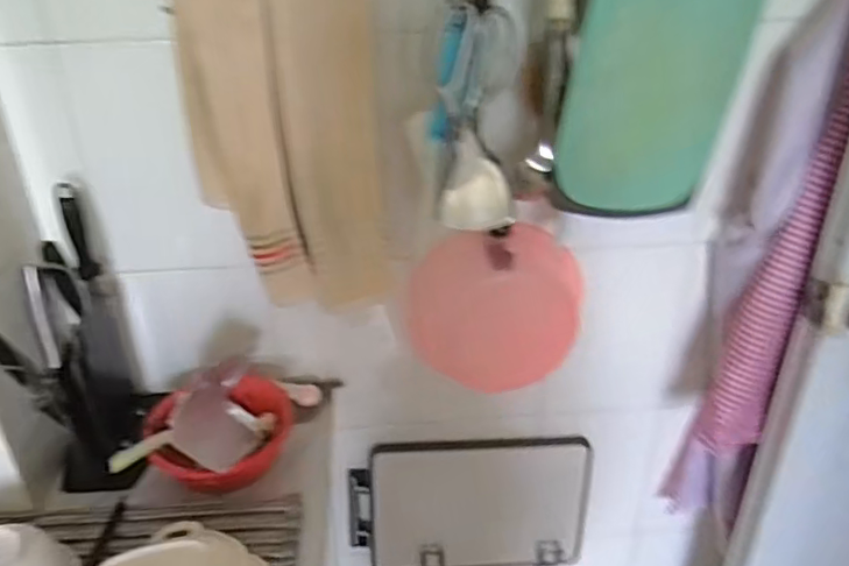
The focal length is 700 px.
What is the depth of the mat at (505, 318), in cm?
97.7
